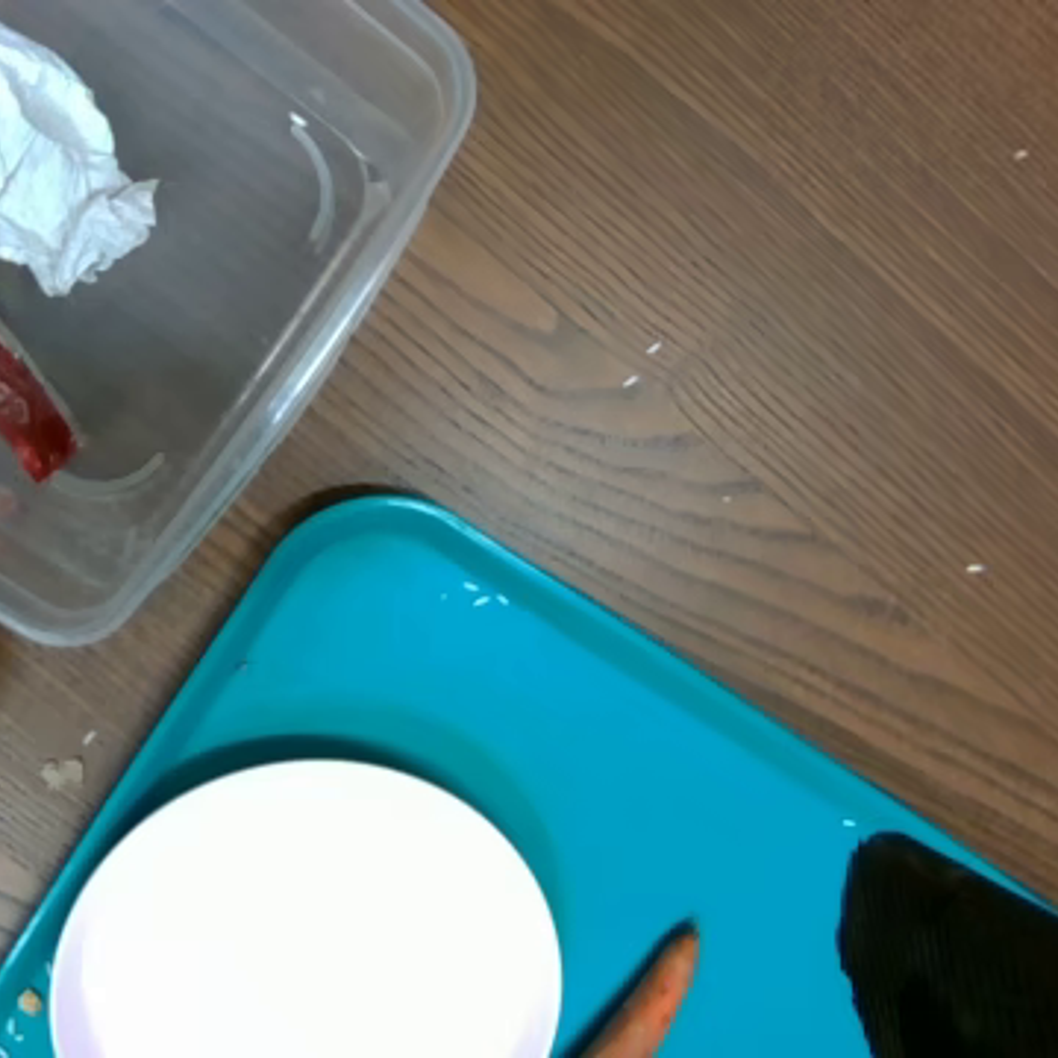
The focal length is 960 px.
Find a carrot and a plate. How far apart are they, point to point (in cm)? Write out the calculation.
Carrot: at (659, 1003), depth ≈ 37.3 cm
Plate: at (312, 915), depth ≈ 35.9 cm
Offset across the image ≈ 14.1 cm
Depth offset = 37.3 - 35.9 = 1.4 cm
Distance = sqrt(offset across the image^2 + depth offset^2) = sqrt(14.1^2 + 1.4^2) = 14.2 cm
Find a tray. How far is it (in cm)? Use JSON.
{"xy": [409, 656], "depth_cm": 35.8}
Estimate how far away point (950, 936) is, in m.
0.08
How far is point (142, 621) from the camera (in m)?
0.35
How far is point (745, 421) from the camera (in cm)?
36.4
